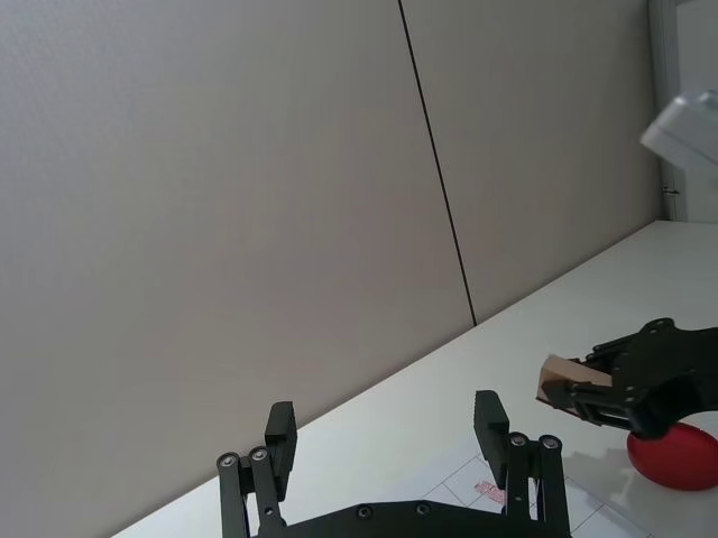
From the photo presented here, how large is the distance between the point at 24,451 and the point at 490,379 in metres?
0.438

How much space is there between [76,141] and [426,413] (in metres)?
0.404

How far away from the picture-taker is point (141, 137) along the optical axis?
382 mm

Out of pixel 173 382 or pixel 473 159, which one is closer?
pixel 173 382

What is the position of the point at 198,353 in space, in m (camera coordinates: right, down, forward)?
(-0.157, 0.088, 0.426)

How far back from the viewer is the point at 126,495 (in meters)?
0.406

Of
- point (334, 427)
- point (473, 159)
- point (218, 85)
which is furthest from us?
point (473, 159)

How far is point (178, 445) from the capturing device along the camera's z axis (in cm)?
42.6

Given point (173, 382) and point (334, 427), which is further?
point (334, 427)

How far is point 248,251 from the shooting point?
43.8 centimetres

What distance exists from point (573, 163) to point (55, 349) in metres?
0.675

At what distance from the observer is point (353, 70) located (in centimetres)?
47.0

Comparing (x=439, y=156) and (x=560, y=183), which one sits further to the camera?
(x=560, y=183)

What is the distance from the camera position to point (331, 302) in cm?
48.8

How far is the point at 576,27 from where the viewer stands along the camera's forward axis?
620mm

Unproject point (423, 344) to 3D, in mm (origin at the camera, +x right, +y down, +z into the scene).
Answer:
(79, 104, 557)

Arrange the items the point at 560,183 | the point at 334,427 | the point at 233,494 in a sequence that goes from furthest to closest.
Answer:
the point at 560,183
the point at 334,427
the point at 233,494

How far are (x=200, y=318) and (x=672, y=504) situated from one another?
405mm

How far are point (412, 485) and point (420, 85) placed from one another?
1.374 ft

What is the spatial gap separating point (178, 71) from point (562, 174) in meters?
0.522

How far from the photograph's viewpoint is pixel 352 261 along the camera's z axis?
495 mm

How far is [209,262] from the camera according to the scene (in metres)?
0.422

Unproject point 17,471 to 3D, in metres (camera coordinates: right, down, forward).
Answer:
(-0.286, 0.174, 0.365)
